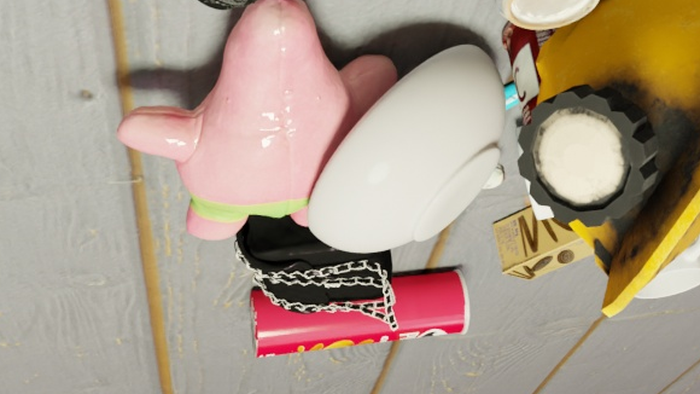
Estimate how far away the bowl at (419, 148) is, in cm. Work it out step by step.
Opposite edges: (312, 233), (500, 76)
Actual size parallel to the image plane ≈ 17.4 cm
Size in pixels = √((500 − 312)² + (233 − 76)²) = 245 px
Focal length ≈ 1110 px
Distance from the camera = focal length × actual size ÷ size in pixels = 1110 × 17.4 ÷ 245 = 78.8 cm
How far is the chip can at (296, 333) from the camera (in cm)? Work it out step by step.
Opposite edges: (253, 323), (467, 300)
Actual size parallel to the image plane ≈ 22.6 cm
Size in pixels = √((467 − 253)² + (323 − 300)²) = 215 px
Distance from the camera = focal length × actual size ÷ size in pixels = 1110 × 22.6 ÷ 215 = 116.7 cm
